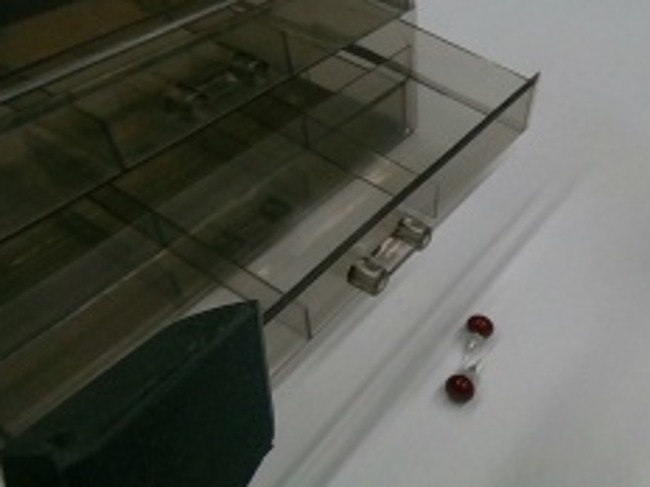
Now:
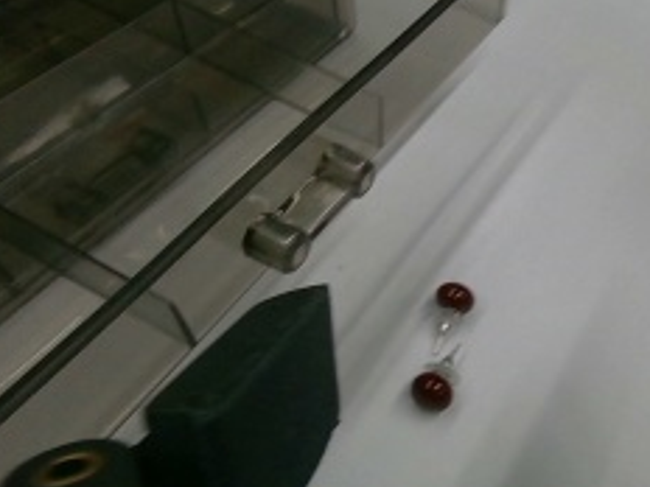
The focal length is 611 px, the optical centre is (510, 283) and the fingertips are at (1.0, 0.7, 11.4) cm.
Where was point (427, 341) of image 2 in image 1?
[459, 354]
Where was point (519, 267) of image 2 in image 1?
[530, 306]
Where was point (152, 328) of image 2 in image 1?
[280, 324]
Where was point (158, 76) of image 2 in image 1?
[287, 164]
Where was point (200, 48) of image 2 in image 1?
[315, 145]
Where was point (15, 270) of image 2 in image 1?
[185, 286]
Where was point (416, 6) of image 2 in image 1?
[465, 118]
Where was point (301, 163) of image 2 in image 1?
[385, 226]
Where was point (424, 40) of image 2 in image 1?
[472, 145]
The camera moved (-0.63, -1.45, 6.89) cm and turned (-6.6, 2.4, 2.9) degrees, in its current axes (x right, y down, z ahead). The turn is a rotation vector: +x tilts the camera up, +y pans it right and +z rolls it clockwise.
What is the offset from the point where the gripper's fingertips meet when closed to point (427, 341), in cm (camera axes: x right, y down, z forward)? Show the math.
Same point in image 1: (459, 354)
Lens distortion: small
Corrected for the turn = (459, 354) rotated by (6.6, -2.4, -2.9) degrees = (435, 287)
Disparity in y = 287 - 341 = -54 px
Pixels from centre = 287 - 283 = 4 px
Depth = (focal length * move down - pixels from centre * move ahead) / disparity = (611 * (-1.45) - 4 * 6.89) / (-54) = (-885.95 - 27.56) / (-54) = -913.51 / (-54) = 16.9 cm
Right of the camera = (x - centre x) * depth / focal length = (427 - 510) * 16.9 / 611 = -2.3 cm
Down from the camera = (y - centre y) * depth / focal length = (341 - 283) * 16.9 / 611 = 1.6 cm
Offset = (right, down, depth) - fingertips = (-2.3, 1.6, 16.9) - (1.0, 0.7, 11.4) = (-3.3, 0.9, 5.5) cm
Between the fingers? no
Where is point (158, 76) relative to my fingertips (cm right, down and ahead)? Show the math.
Same point in image 1: (287, 164)
Lens distortion: small
Corrected for the turn = (287, 164) rotated by (6.6, -2.4, -2.9) degrees = (243, 99)
Disparity in x = 243 - 158 = 85 px
Pixels from centre = 243 - 510 = -267 px
Depth = (focal length * move right - pixels from centre * move ahead) / disparity = (611 * (-0.63) - (-267) * 6.89) / 85 = (-384.93 - (-1839.63)) / 85 = 1454.7 / 85 = 17.1 cm
Right of the camera = (x - centre x) * depth / focal length = (158 - 510) * 17.1 / 611 = -9.9 cm
Down from the camera = (y - centre y) * depth / focal length = (76 - 283) * 17.1 / 611 = -5.8 cm
Offset = (right, down, depth) - fingertips = (-9.9, -5.8, 17.1) - (1.0, 0.7, 11.4) = (-10.9, -6.5, 5.7) cm
Between the fingers? no
